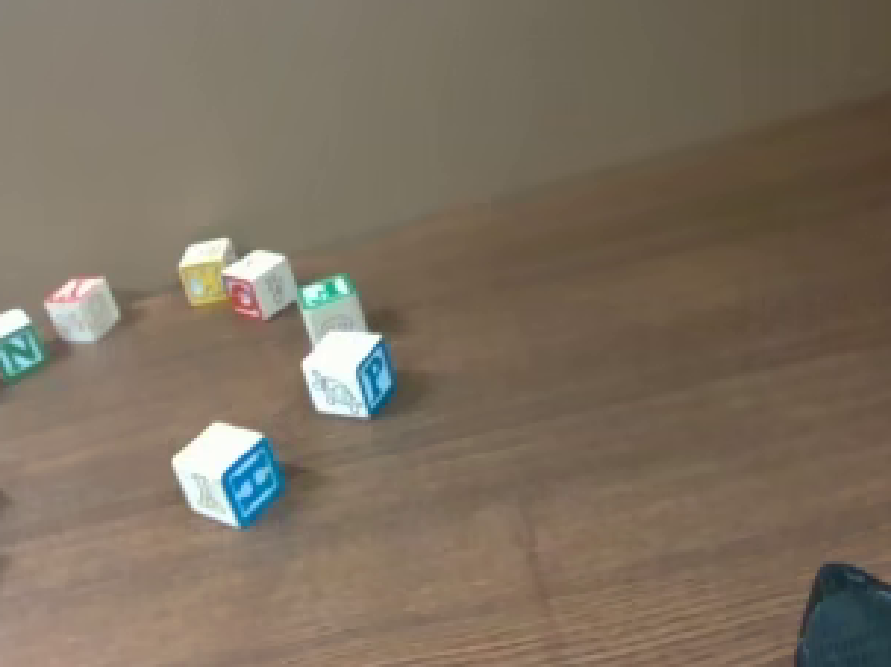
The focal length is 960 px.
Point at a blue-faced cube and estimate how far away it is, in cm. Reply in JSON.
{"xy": [227, 471], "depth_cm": 39.1}
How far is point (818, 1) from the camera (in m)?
0.600
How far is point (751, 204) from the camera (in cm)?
53.8
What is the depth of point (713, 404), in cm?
39.3
